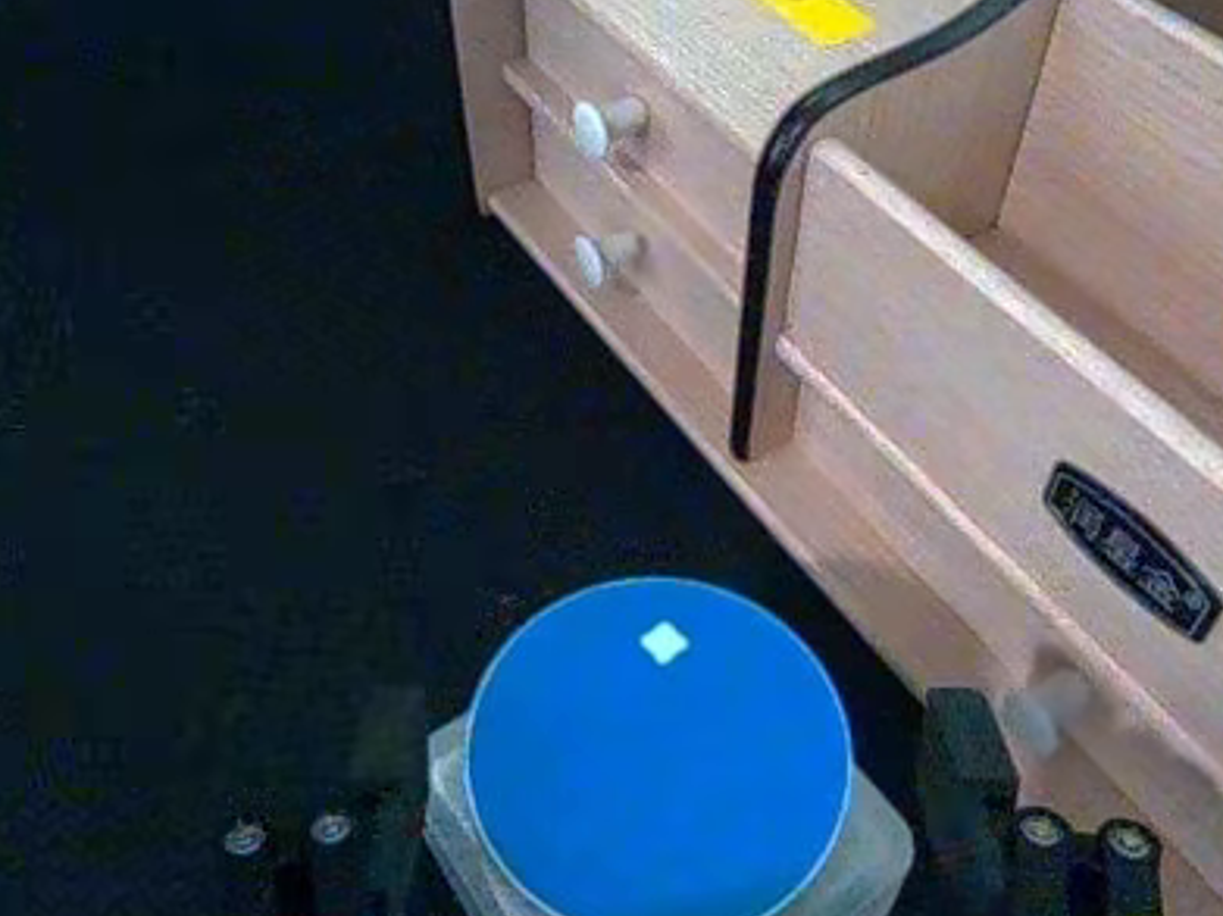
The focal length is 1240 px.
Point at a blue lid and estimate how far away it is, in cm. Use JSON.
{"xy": [658, 745], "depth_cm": 16.9}
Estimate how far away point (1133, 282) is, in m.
0.231
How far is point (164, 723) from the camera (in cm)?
23.1
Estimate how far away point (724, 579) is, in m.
0.255
